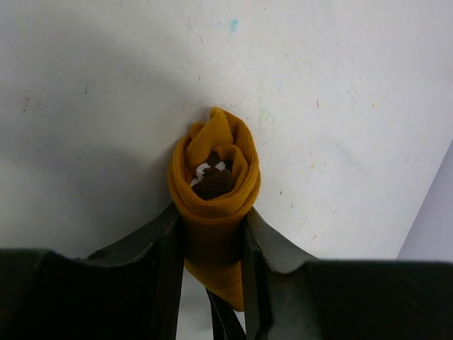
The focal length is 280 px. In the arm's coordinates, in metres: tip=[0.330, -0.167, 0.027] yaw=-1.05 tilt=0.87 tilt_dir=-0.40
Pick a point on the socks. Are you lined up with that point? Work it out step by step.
Socks: pixel (213, 187)
Where the gripper would land if it went straight down: (194, 193)
Gap right in the image ≈ -0.005 m (measured parallel to the ground, though from here the point appears right of the landing spot)
Gap up in the image ≈ 0.015 m
Image right, in the arm's axes = (cos(yaw), sin(yaw)) = (cos(-1.05), sin(-1.05)) = (0.498, -0.867)
Image up, in the arm's axes = (-sin(yaw), cos(yaw)) = (0.867, 0.498)
Move = gap right · image right + gap up · image up = -0.005 · (0.498, -0.867) + 0.015 · (0.867, 0.498) = (0.011, 0.012) m
Goal = tip + move = (0.330, -0.167) + (0.011, 0.012) = (0.341, -0.155) m
Distance to move = √(0.011² + 0.012²) = 0.016 m
Lined up (within 0.02 m)? 0.016 < 0.02, so yes
